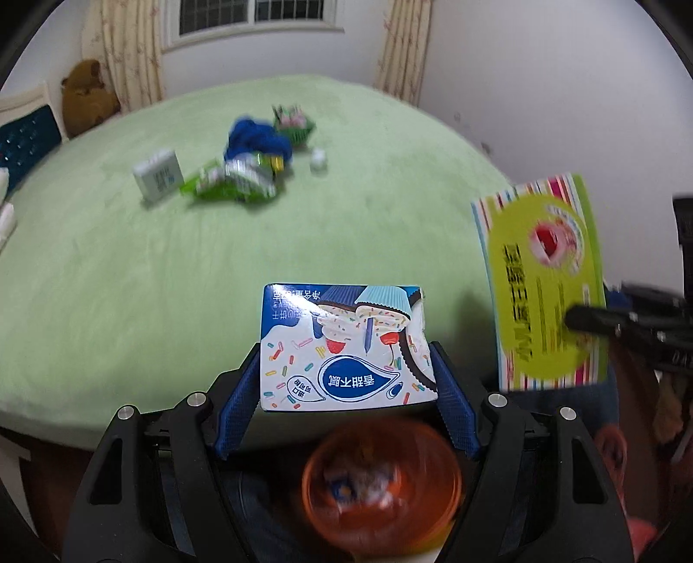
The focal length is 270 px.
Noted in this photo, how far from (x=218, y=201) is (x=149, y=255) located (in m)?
0.12

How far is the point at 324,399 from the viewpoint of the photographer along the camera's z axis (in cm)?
8.7

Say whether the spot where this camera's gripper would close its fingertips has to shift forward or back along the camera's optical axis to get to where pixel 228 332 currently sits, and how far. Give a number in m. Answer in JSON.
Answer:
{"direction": "forward", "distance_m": 0.073}

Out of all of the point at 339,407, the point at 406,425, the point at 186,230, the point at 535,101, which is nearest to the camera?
the point at 339,407

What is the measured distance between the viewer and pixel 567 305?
126mm

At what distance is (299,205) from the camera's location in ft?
1.02

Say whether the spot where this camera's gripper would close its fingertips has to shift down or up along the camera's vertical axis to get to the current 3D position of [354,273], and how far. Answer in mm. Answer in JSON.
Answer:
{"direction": "up", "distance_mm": 43}

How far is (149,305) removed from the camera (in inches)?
8.07

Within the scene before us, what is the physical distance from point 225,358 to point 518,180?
6.052ft

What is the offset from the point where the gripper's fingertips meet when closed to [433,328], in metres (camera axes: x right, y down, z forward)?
(0.078, 0.008, 0.104)

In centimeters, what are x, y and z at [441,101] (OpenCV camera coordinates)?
(79.5, -156.4, 181.1)

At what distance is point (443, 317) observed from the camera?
0.775 ft

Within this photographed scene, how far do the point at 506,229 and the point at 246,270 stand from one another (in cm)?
22.2

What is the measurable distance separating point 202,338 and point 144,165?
1.007 ft

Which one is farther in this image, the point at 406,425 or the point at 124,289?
the point at 406,425

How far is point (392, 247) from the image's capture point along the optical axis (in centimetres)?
27.2

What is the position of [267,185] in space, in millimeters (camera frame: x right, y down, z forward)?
(-101, -120, 304)

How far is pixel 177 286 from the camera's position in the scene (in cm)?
22.2

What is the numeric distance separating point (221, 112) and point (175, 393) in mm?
847

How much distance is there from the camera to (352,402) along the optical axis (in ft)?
0.29

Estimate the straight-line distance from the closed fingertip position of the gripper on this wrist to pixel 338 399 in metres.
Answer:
0.04

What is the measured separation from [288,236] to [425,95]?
251.3cm

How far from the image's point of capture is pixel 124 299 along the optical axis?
0.20 m

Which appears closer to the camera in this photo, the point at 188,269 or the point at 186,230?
the point at 188,269

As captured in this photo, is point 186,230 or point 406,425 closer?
point 186,230

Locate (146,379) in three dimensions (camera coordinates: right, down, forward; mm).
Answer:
(-179, 86, 173)

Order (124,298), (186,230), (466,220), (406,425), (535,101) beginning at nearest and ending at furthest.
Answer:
(124,298) < (186,230) < (466,220) < (406,425) < (535,101)
